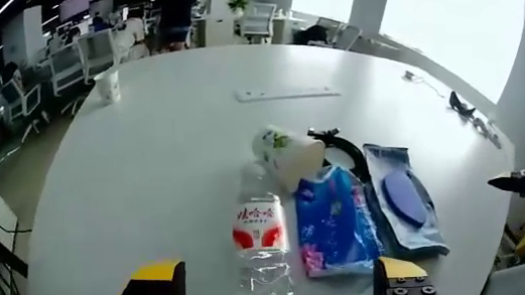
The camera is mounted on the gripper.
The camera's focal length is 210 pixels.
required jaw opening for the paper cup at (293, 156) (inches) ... 2.4
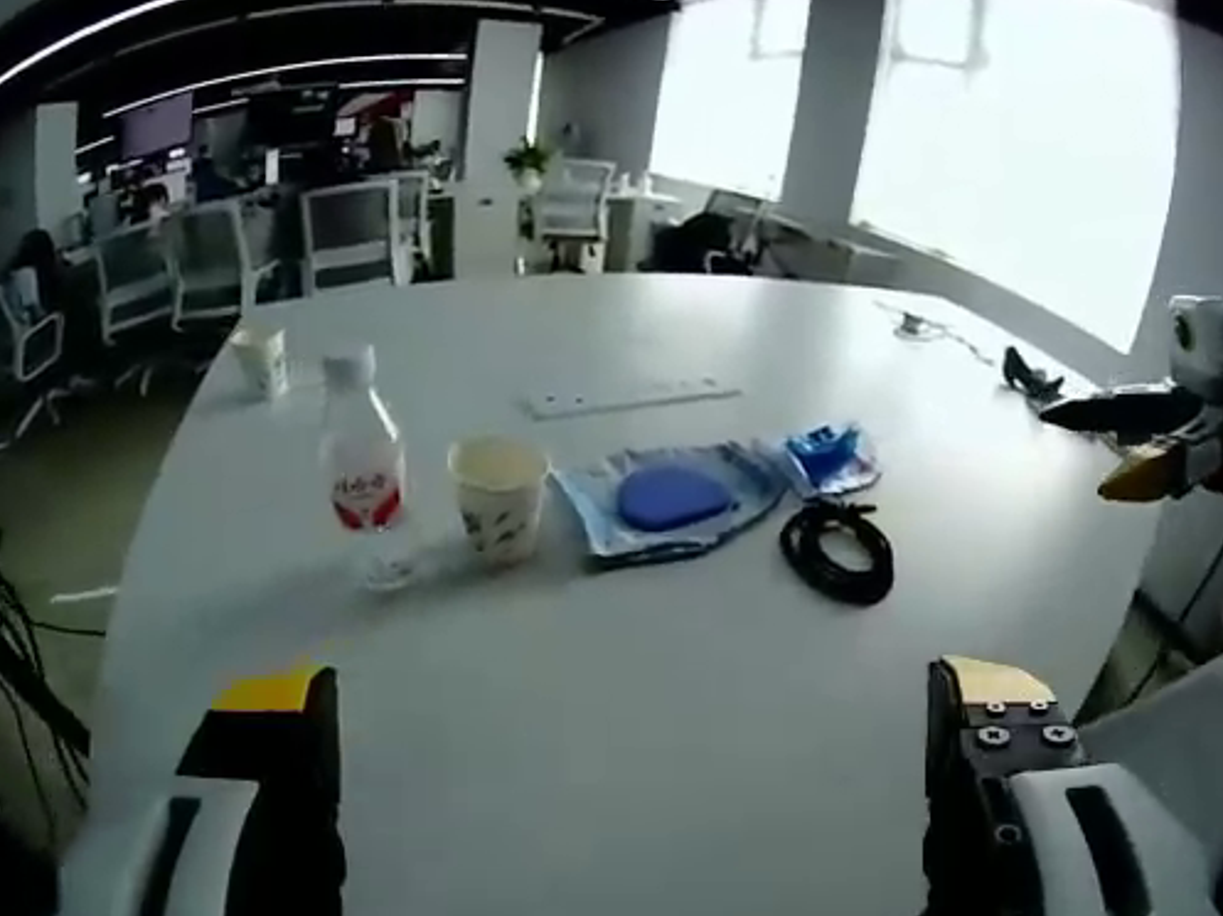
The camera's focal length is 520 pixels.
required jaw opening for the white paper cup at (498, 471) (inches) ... 2.2
